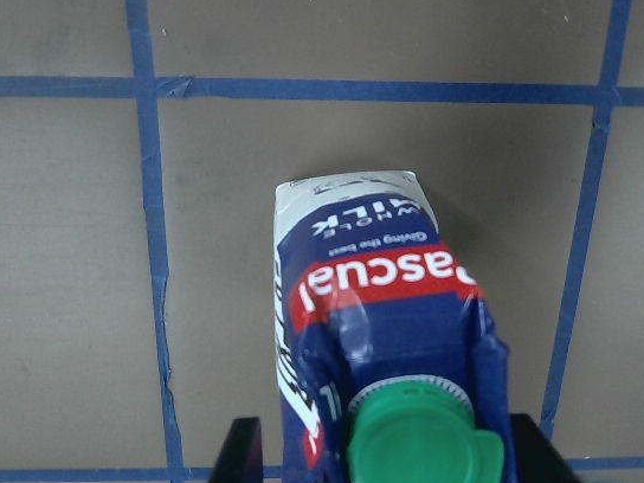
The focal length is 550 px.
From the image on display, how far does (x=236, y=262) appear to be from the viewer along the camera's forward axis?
0.310 metres

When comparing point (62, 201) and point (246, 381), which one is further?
point (246, 381)

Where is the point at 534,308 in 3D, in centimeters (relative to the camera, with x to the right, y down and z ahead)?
(12.6, 4.0, 32.4)

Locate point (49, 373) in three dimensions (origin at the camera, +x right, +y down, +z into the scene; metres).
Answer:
(-0.162, 0.078, 0.331)

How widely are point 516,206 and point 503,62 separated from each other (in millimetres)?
78

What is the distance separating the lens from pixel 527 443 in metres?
0.133

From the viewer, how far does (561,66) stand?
279 mm

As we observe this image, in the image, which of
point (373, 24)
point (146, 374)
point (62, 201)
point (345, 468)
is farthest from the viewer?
point (146, 374)

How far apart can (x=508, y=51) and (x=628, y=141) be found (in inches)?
3.31

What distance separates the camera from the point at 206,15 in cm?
26.8

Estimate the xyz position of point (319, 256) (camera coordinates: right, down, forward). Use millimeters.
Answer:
(-1, 4, 149)

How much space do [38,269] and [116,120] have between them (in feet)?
0.317

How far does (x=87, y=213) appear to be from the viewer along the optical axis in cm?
29.9

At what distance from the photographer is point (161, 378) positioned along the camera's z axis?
334 mm

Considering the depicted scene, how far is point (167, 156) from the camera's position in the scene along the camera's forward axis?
290 millimetres

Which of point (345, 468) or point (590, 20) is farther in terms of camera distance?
point (590, 20)

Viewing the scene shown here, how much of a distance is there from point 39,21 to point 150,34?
53 mm

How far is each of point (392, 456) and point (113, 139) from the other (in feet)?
0.750

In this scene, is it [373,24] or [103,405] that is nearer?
[373,24]

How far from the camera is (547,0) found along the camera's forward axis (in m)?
0.268

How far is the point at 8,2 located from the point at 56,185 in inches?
3.51

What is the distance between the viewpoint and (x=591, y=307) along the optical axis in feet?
1.067

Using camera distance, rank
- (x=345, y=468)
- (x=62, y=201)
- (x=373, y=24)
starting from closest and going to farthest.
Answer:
1. (x=345, y=468)
2. (x=373, y=24)
3. (x=62, y=201)
